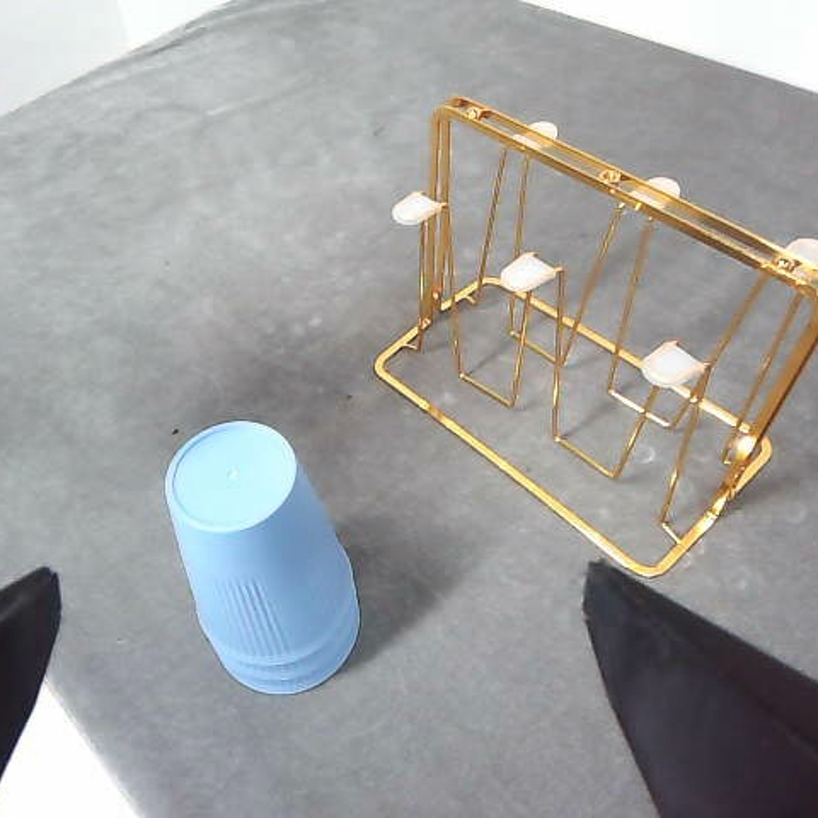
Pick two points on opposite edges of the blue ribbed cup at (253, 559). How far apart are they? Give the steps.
True size ≈ 7.0 cm
Edges: (188, 578), (334, 537)
Size in the image = sqrt((334 - 188)^2 + (578 - 537)^2) = 152 px
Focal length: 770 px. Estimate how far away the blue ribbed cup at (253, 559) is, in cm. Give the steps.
Distance = focal length * true size / size in the image = 770 * 7.0 / 152 = 35.5 cm
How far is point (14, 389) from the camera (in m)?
0.572
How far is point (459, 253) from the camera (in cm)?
61.2
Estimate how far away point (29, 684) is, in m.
0.111
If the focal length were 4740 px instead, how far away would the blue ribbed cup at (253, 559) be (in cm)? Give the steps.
Distance = focal length * true size / size in the image = 4740 * 7.0 / 152 = 218.3 cm
